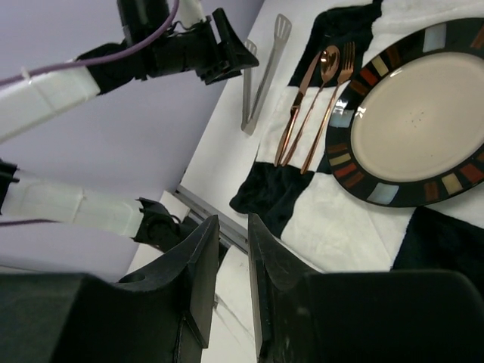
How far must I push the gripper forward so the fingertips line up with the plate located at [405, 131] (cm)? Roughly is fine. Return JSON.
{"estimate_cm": 18}

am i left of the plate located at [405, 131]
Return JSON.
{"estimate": true}

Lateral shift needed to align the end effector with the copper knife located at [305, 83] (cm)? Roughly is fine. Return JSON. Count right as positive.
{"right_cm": 11}

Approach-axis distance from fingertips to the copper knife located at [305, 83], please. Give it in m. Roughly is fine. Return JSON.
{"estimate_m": 0.38}

